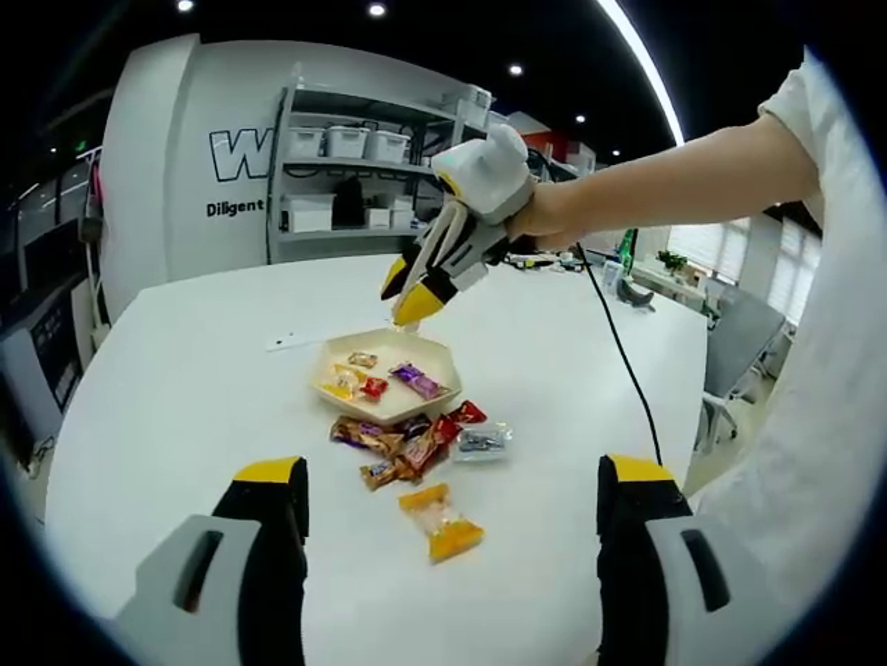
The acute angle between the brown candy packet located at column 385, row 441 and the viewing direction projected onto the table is 79°.
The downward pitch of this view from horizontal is 26°.
